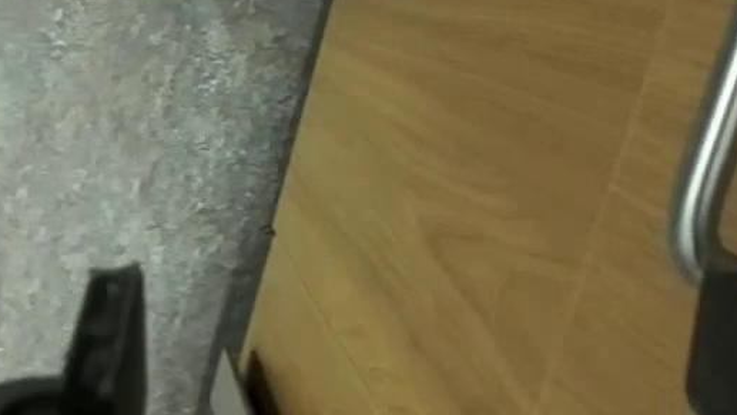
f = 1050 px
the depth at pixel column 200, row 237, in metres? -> 0.964m
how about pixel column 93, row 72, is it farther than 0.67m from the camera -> yes
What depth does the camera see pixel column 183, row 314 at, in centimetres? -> 98.0cm
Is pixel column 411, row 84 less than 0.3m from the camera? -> no
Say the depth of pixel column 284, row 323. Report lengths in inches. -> 30.3in
